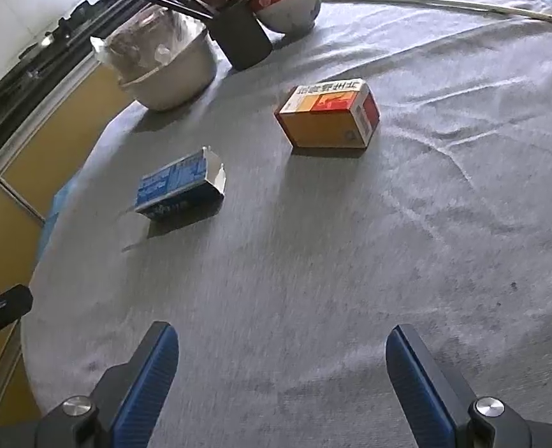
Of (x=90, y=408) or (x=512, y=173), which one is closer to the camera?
(x=90, y=408)

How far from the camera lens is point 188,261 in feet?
1.186

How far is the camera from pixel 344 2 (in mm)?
609

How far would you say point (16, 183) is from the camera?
634mm

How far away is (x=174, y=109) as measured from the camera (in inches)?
24.11

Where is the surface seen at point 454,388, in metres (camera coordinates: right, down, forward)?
(0.045, 0.041, 0.085)

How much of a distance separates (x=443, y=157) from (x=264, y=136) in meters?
0.210

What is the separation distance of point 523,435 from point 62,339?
43.6 cm

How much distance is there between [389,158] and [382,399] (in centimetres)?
20.2

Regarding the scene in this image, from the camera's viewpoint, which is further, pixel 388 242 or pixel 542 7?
pixel 542 7

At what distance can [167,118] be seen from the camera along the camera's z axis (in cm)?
60.8

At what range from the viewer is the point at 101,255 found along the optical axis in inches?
17.34

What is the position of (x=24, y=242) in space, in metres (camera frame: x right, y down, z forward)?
(-0.488, 0.036, 0.649)

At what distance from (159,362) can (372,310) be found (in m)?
0.175

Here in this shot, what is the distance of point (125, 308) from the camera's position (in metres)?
0.361

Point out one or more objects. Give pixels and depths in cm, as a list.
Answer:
- thin pale stick [463, 6]: 44.0 cm

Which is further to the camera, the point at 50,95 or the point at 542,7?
the point at 50,95

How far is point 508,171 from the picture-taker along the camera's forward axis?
0.859 feet
